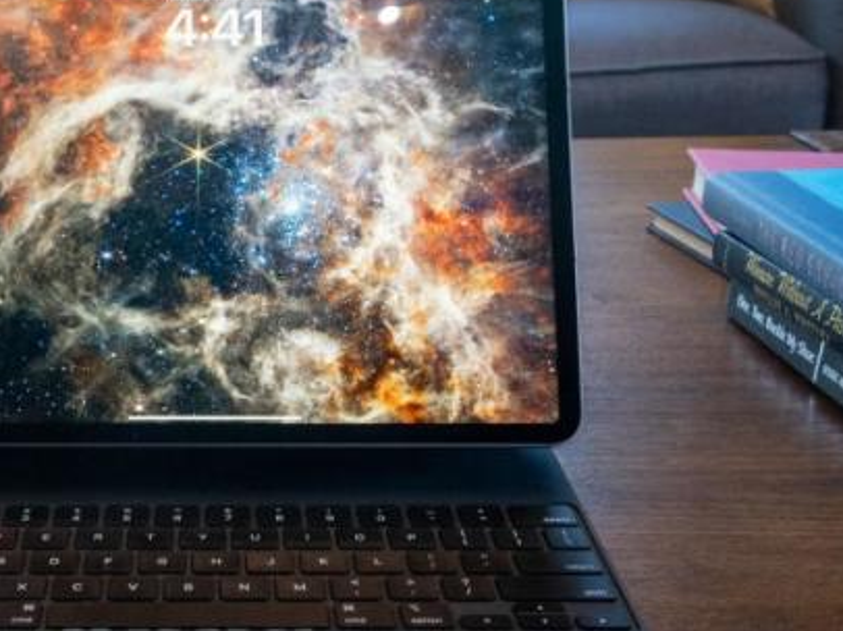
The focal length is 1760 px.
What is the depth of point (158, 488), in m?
0.647
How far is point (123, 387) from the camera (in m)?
0.670
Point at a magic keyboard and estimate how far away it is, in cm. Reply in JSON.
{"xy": [221, 567], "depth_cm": 60.0}
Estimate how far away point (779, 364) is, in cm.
77.2
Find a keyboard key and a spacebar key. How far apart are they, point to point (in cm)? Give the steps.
Keyboard key: at (557, 588), depth ≈ 59.0 cm
Spacebar key: at (189, 617), depth ≈ 57.6 cm
Gap in the image plane ≈ 12.3 cm
Depth gap = 59.0 - 57.6 = 1.4 cm
Total distance = √(gap in the image plane² + depth gap²) = √(12.3² + 1.4²) = 12.4 cm
